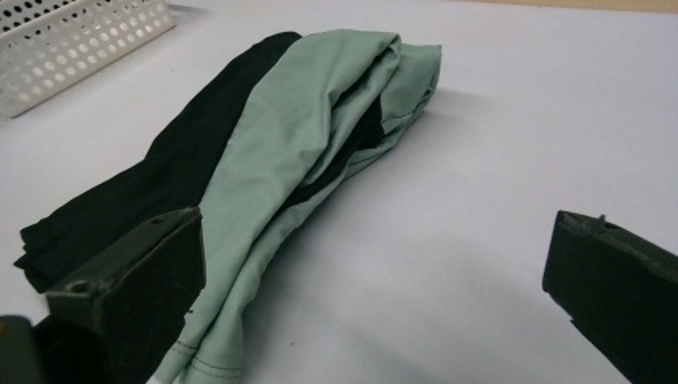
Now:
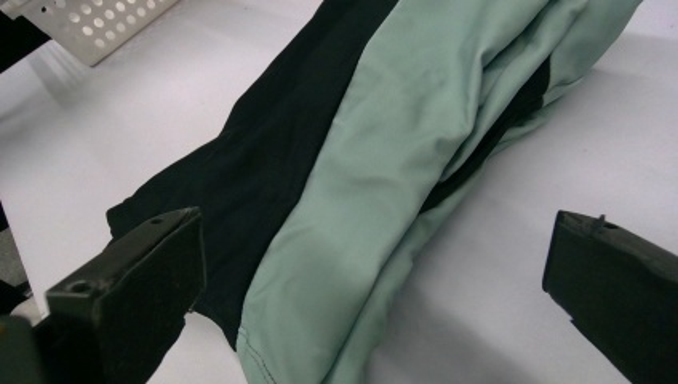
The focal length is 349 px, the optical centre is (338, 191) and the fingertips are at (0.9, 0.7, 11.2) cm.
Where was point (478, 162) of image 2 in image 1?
[338, 171]
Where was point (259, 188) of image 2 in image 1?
[167, 196]
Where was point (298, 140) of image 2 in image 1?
[200, 157]
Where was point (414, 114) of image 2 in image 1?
[287, 136]
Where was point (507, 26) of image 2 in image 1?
[344, 76]
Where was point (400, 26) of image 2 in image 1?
[278, 77]
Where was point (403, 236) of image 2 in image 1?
[273, 216]
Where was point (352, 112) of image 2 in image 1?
[242, 136]
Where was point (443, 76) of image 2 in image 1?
[309, 110]
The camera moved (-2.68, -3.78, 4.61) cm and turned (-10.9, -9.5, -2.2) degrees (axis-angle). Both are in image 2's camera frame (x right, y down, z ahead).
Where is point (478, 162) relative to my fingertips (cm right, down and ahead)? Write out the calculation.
In image 1: (338, 171)
Lens distortion: small
Corrected for the turn = (338, 171) rotated by (10.9, 9.5, 2.2) degrees = (400, 103)
Disparity in x = 400 - 478 = -78 px
Pixels from centre = 400 - 338 = 62 px
Depth = (focal length · move right - pixels from centre · move ahead) / disparity = (349 · (-2.68) - 62 · 4.61) / (-78) = (-935.32 - 285.82) / (-78) = -1221.14 / (-78) = 15.7 cm
Right of the camera = (x - centre x) · depth / focal length = (478 - 338) · 15.7 / 349 = 6.3 cm
Down from the camera = (y - centre y) · depth / focal length = (162 - 191) · 15.7 / 349 = -1.3 cm
From the fingertips = (right, down, depth) - fingertips = (6.3, -1.3, 15.7) - (0.9, 0.7, 11.2) = (5.4, -2.0, 4.5) cm
Between the fingers? no
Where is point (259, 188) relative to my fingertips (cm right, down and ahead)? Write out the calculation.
In image 1: (167, 196)
Lens distortion: small
Corrected for the turn = (167, 196) rotated by (10.9, 9.5, 2.2) degrees = (233, 125)
Disparity in y = 125 - 188 = -63 px
Pixels from centre = 125 - 191 = -66 px
Depth = (focal length · move down - pixels from centre · move ahead) / disparity = (349 · (-3.78) - (-66) · 4.61) / (-63) = (-1319.22 - (-304.26)) / (-63) = -1014.96 / (-63) = 16.1 cm
Right of the camera = (x - centre x) · depth / focal length = (259 - 338) · 16.1 / 349 = -3.6 cm
Down from the camera = (y - centre y) · depth / focal length = (188 - 191) · 16.1 / 349 = -0.1 cm
From the fingertips = (right, down, depth) - fingertips = (-3.6, -0.1, 16.1) - (0.9, 0.7, 11.2) = (-4.5, -0.8, 4.9) cm
Between the fingers? no
